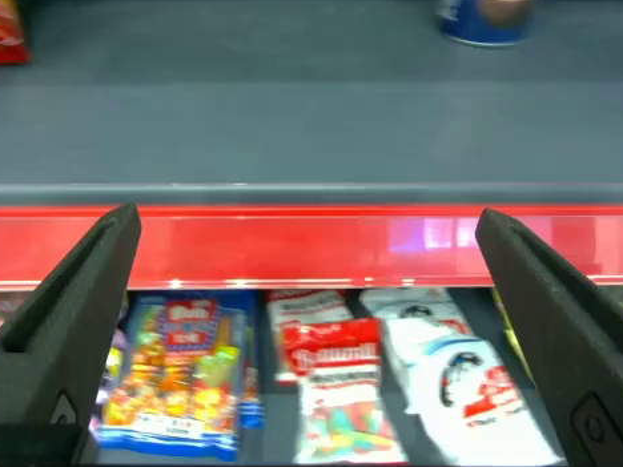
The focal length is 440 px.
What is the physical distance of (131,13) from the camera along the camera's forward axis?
352 millimetres

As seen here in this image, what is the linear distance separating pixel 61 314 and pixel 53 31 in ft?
1.076

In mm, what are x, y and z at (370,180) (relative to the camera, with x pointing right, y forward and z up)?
(26, 203, 24)

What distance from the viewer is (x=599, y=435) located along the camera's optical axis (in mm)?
83

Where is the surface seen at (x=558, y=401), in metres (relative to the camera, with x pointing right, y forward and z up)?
(0.052, 0.096, -0.035)

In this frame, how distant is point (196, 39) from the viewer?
1.050 ft

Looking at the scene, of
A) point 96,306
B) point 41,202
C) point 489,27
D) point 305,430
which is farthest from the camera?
point 305,430

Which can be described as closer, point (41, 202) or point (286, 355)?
point (41, 202)

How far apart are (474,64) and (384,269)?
186mm

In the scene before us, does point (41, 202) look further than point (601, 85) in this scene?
No

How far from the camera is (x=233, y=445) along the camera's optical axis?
1.485 ft

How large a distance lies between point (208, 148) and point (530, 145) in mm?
165

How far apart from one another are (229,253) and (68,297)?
107mm

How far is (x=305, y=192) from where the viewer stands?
0.195 metres

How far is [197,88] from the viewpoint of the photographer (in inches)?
10.36

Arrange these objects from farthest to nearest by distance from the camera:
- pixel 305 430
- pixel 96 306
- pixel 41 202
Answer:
pixel 305 430 > pixel 41 202 > pixel 96 306

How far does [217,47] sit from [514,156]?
0.687 ft

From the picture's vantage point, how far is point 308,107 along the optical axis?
0.253 metres

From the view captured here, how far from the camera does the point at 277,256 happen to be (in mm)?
195

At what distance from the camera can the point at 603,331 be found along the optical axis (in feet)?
0.292

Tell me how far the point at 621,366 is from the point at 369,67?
253mm

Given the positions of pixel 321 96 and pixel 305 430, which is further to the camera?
pixel 305 430

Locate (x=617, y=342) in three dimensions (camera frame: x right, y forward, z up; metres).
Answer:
(0.058, 0.087, -0.021)
